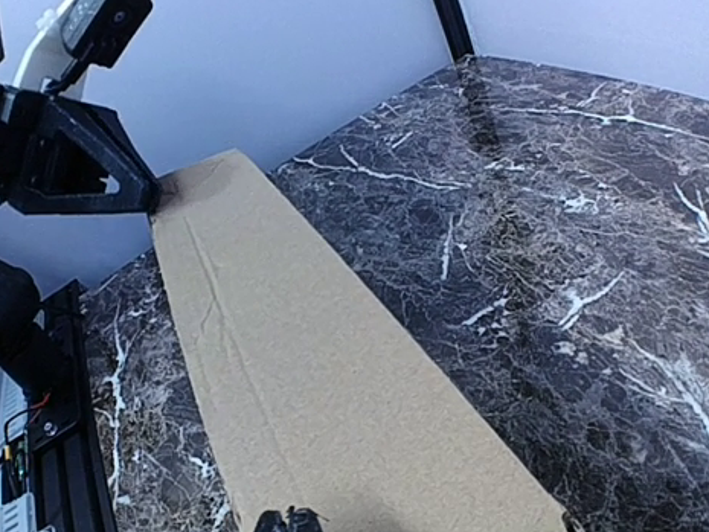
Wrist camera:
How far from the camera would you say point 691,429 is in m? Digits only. 0.251
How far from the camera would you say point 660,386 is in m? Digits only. 0.280
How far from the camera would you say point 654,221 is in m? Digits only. 0.382
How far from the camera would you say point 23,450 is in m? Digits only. 0.417
